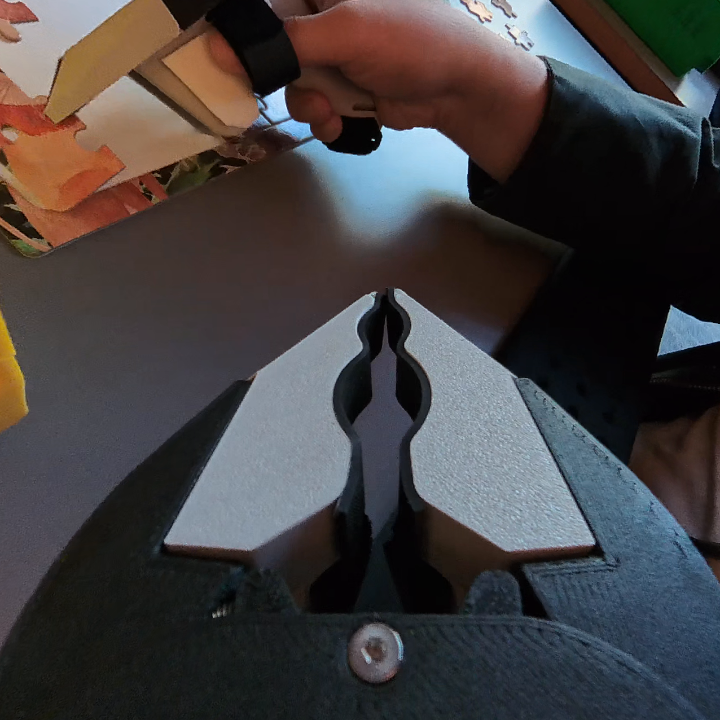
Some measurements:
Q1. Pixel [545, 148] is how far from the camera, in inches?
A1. 10.2 inches.

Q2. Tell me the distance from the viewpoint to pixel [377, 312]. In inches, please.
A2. 4.9 inches.

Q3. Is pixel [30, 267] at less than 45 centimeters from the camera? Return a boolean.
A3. True

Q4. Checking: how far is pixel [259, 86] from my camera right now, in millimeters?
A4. 196 millimeters.

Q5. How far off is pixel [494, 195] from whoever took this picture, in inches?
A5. 11.2 inches.

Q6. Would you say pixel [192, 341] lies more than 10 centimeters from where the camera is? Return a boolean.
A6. True

